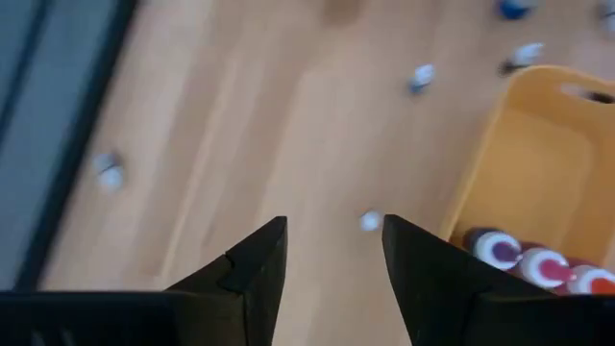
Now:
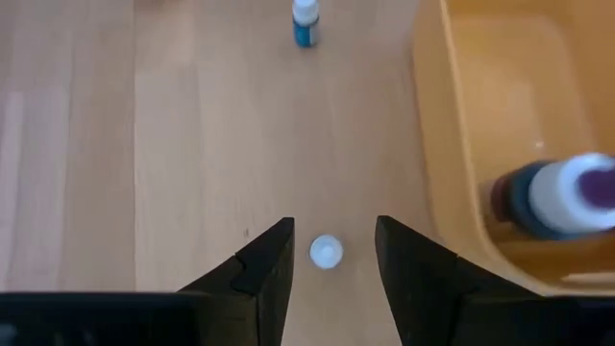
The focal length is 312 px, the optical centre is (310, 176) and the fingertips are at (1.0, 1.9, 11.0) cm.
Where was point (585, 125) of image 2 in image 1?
[563, 228]
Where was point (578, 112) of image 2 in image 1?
[563, 217]
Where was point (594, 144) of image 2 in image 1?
[560, 244]
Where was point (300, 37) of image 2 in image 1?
[411, 88]
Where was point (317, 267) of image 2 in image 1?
[362, 229]
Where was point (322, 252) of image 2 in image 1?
[367, 220]
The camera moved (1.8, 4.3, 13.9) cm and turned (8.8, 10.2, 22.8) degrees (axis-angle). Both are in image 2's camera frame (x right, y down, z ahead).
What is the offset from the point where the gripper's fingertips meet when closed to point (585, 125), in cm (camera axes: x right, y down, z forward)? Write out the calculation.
Same point in image 1: (563, 228)
Lens distortion: small
Corrected for the turn = (563, 228) rotated by (-8.8, -10.2, -22.8) degrees = (494, 186)
Disparity in x = 494 − 585 = -91 px
Pixels from centre = 494 − 310 = 184 px
Depth = (focal length × move right − pixels from centre × move ahead) ÷ disparity = (312 × 1.8 − 184 × 13.9) ÷ (-91) = (561.6 − 2557.6) ÷ (-91) = -1996 ÷ (-91) = 21.9 cm
Right of the camera ≈ 19.6 cm
Down from the camera ≈ -3.6 cm
From the fingertips = (right, down, depth) − fingertips = (19.6, -3.6, 21.9) − (1.0, 1.9, 11.0) = (18.6, -5.5, 10.9) cm
Would the fingertips close on that exact spot? no
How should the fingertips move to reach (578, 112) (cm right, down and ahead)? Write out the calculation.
Same point in image 1: (563, 217)
Lens distortion: small
Corrected for the turn = (563, 217) rotated by (-8.8, -10.2, -22.8) degrees = (490, 177)
Disparity in x = 490 − 578 = -88 px
Pixels from centre = 490 − 310 = 180 px
Depth = (focal length × move right − pixels from centre × move ahead) ÷ disparity = (312 × 1.8 − 180 × 13.9) ÷ (-88) = (561.6 − 2502) ÷ (-88) = -1940.4 ÷ (-88) = 22.1 cm
Right of the camera ≈ 19.2 cm
Down from the camera ≈ -4.5 cm
From the fingertips = (right, down, depth) − fingertips = (19.2, -4.5, 22.1) − (1.0, 1.9, 11.0) = (18.2, -6.4, 11.1) cm
Would the fingertips close on that exact spot? no
